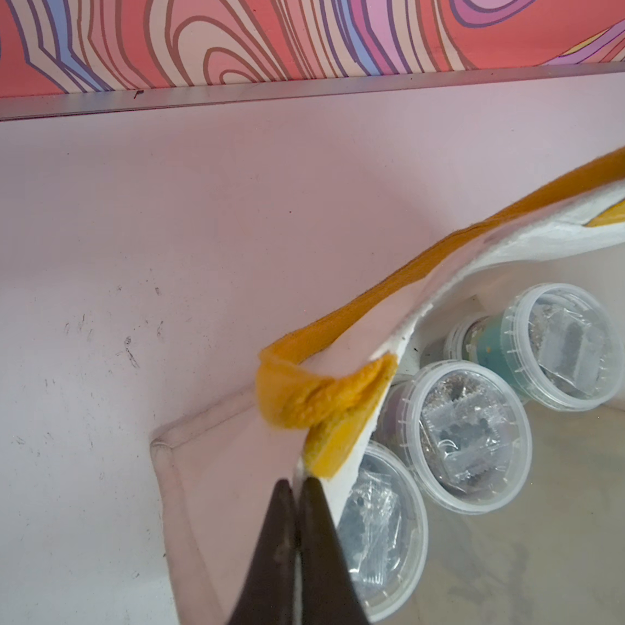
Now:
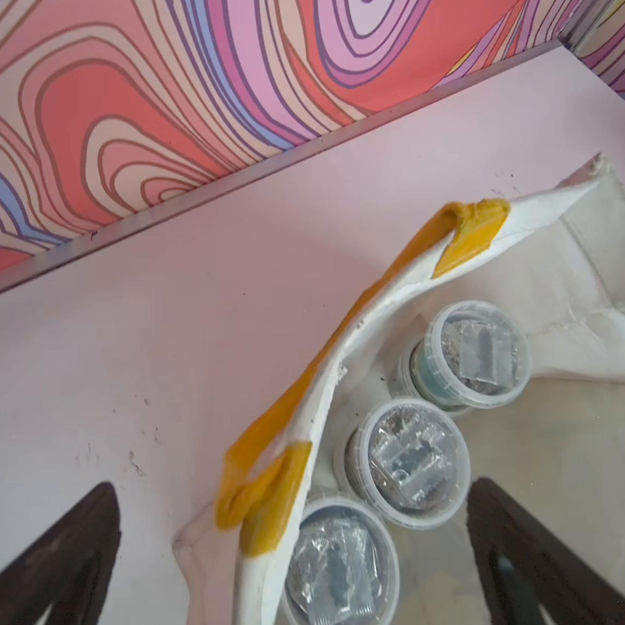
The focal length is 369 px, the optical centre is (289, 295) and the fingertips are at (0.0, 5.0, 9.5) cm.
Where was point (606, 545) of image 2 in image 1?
out of view
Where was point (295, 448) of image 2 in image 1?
[391, 360]
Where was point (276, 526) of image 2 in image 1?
[342, 448]
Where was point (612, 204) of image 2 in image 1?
out of view
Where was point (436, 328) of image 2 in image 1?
[524, 303]
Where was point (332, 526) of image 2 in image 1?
[360, 476]
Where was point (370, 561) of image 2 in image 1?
[393, 529]
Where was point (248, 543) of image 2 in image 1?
[312, 457]
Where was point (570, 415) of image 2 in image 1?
out of view
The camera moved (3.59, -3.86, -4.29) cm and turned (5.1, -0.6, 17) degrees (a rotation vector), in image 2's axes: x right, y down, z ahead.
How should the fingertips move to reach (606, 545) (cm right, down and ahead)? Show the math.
In image 1: out of view, so can't triangulate
Estimated depth ≈ 20.8 cm
Right of the camera ≈ 18.0 cm
Down from the camera ≈ 13.3 cm
From the fingertips = (right, down, depth) − fingertips = (18.0, 13.3, 20.8) − (0.0, 5.0, 9.5) = (18.0, 8.3, 11.3) cm
Between the fingers? no
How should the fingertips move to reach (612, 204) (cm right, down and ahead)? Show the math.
In image 1: out of view, so can't triangulate
Estimated depth ≈ 19.1 cm
Right of the camera ≈ 16.8 cm
Down from the camera ≈ -4.4 cm
From the fingertips = (right, down, depth) − fingertips = (16.8, -4.4, 19.1) − (0.0, 5.0, 9.5) = (16.8, -9.4, 9.6) cm
Between the fingers? no
